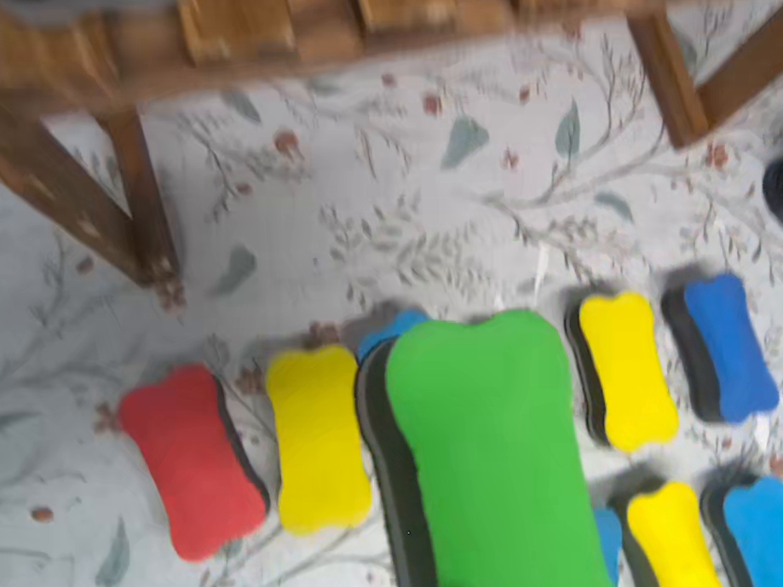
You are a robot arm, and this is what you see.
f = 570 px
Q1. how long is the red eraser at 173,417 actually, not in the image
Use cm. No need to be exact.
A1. Around 6 centimetres.

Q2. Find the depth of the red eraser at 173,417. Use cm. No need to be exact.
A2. Around 23 centimetres.

